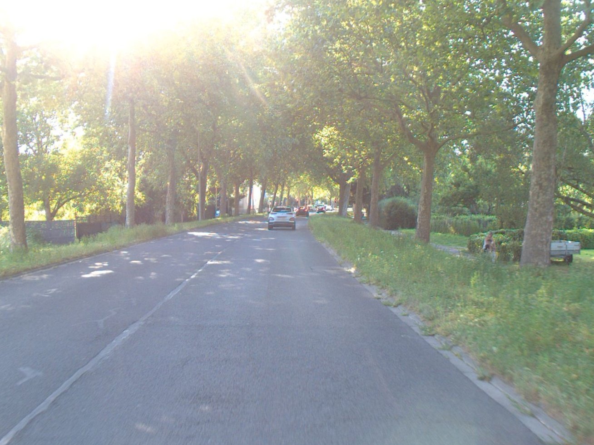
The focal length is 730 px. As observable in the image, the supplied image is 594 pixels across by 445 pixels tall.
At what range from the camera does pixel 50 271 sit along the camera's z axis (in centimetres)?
1721

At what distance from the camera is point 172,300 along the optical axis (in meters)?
12.2

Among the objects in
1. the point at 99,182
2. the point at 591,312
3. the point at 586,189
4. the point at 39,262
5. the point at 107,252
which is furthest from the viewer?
the point at 99,182

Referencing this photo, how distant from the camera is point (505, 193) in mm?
38520

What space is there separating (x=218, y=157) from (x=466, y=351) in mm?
64621

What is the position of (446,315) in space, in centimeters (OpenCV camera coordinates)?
(196, 117, 972)

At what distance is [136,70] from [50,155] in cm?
3770

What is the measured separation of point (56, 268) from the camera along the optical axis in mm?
17809

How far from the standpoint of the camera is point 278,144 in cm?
7783

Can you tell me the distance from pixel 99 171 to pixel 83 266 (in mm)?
34808

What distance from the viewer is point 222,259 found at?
70.9 ft

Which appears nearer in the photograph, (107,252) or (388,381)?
(388,381)

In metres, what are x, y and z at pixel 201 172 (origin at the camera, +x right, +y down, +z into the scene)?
(-8.78, -4.36, 66.96)

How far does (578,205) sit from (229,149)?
42.7m

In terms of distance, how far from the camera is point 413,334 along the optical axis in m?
9.11

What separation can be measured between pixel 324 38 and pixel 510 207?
47.2ft

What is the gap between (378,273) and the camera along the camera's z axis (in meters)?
14.7

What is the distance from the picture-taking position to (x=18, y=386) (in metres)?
6.32

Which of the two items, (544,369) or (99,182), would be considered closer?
(544,369)

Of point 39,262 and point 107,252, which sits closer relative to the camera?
point 39,262

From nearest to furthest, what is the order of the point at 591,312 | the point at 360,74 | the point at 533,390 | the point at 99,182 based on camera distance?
1. the point at 533,390
2. the point at 591,312
3. the point at 360,74
4. the point at 99,182

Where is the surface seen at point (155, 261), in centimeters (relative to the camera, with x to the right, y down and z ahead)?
(-397, 105, 2062)

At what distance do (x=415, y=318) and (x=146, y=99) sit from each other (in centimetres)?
2412
